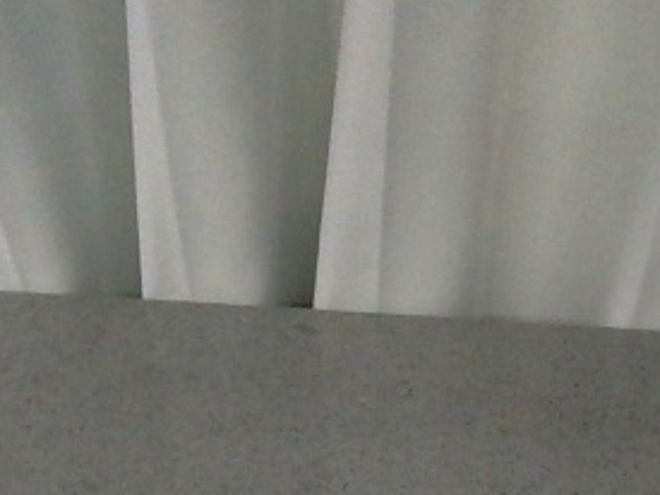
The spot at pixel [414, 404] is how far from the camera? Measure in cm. 57.0 centimetres
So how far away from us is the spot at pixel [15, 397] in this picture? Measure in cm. 59.1 centimetres
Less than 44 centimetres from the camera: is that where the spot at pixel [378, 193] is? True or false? False
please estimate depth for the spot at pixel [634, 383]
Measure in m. 0.585 metres
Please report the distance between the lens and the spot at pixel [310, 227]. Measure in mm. 681 millimetres
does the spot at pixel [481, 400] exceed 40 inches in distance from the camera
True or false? False
